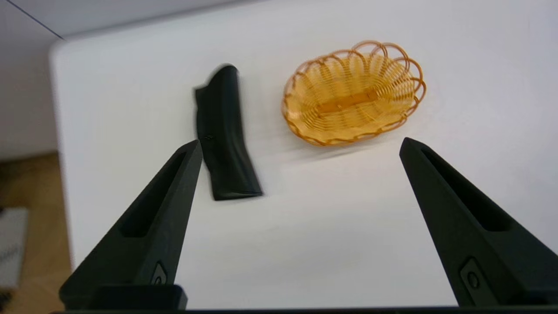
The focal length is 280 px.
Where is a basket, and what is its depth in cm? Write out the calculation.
Pixel: (351, 99)
Edge pixels: (338, 50), (368, 138)
Size in pixels = sqrt((368 - 338)^2 + (138 - 50)^2) = 93 px
Physical size: about 12.2 cm
Distance = focal length * physical size / size in pixels = 280 * 12.2 / 93 = 36.7 cm
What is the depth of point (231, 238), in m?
0.38
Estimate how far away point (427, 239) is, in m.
0.37
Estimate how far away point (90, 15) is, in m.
0.39
